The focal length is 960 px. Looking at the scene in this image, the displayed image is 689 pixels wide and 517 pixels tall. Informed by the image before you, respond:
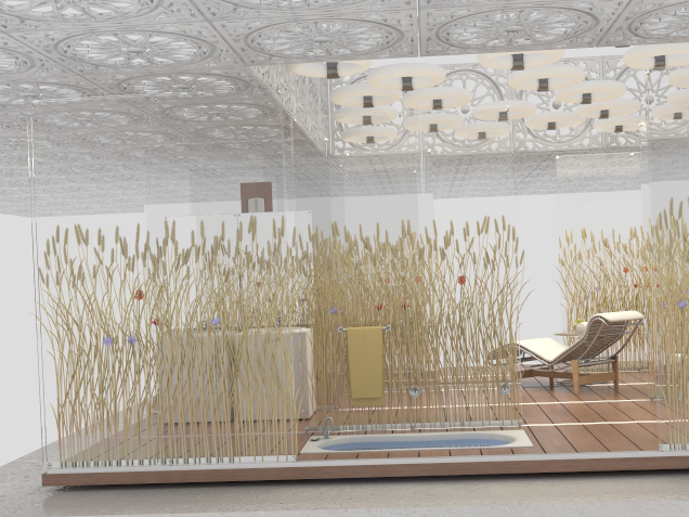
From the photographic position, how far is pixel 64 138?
268 inches

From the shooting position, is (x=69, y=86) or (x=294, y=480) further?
(x=69, y=86)

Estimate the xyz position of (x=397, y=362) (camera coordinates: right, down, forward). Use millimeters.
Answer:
(431, 854, 7848)

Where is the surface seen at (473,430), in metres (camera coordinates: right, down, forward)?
(1.06, 1.41, 7.81)

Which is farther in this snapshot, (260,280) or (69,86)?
(69,86)

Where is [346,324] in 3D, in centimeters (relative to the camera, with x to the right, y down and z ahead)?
(1, 54, 789)

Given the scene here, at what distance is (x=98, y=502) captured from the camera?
21.1 ft

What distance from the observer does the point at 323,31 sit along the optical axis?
235 inches

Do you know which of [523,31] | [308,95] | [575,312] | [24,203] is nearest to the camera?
[523,31]

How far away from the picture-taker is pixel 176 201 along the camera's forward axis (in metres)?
6.75

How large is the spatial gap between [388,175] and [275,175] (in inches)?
57.3

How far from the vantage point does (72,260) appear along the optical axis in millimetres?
6802

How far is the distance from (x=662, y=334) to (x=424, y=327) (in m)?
2.04

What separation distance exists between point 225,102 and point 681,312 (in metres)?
3.44

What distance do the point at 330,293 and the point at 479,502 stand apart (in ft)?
8.19

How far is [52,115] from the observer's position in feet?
22.4

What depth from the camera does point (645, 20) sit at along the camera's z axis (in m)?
5.95

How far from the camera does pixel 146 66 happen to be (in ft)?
22.2

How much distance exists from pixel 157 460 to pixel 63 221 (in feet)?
5.91

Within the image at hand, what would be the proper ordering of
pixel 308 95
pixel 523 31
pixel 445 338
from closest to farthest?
pixel 523 31 → pixel 445 338 → pixel 308 95

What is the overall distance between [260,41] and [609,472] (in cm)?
377

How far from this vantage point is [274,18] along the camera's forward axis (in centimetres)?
563
